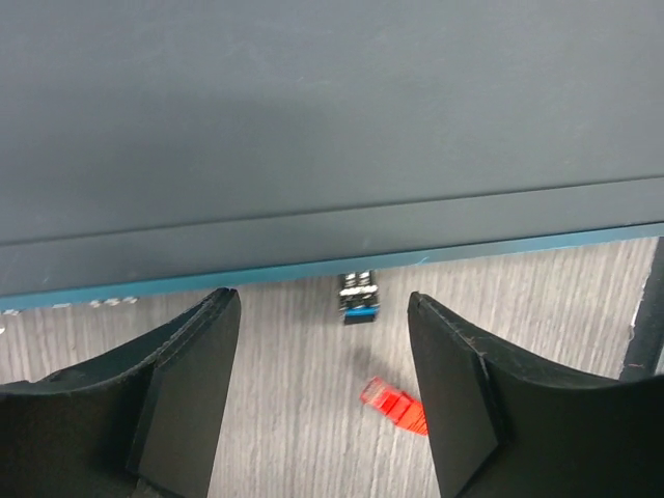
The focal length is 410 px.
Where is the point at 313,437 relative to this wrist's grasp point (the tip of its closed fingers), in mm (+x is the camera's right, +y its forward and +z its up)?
(-6, 44, -70)

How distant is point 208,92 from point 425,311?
3.55 inches

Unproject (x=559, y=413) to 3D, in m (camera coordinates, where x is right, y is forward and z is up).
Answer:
(0.031, 0.055, -0.022)

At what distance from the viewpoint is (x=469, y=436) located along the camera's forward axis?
8.9 cm

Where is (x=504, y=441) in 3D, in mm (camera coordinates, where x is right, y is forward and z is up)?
(30, 72, -34)

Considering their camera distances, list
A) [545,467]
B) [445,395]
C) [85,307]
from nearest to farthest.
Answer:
[545,467] < [445,395] < [85,307]

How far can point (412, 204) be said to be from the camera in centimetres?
12.4

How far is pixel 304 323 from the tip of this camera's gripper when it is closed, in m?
0.034

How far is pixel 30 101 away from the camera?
105 mm

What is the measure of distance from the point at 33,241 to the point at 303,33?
0.315 ft

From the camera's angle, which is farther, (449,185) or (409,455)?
(409,455)

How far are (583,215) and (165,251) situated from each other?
0.438 ft

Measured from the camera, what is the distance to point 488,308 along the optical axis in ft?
0.611

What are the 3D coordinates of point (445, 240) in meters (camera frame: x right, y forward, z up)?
(0.036, 0.130, 0.004)

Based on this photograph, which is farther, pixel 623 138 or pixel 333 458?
pixel 333 458

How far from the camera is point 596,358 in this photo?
199 millimetres

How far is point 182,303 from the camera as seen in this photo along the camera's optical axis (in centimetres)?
17.1

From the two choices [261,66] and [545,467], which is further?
[261,66]

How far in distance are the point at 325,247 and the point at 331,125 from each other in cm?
3.6

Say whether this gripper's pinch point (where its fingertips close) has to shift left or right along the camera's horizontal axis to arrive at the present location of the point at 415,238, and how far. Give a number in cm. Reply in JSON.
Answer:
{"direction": "right", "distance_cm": 2.9}

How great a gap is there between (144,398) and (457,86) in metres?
0.111

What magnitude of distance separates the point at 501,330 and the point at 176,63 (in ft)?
0.557

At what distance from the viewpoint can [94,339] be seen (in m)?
0.171

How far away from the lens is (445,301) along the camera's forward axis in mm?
183

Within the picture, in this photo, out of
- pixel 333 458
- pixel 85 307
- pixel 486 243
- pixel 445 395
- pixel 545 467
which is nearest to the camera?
pixel 545 467

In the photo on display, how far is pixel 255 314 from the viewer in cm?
17.6

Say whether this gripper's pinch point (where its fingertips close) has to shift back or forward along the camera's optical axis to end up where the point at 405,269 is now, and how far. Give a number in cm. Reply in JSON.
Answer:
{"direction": "forward", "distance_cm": 2.8}
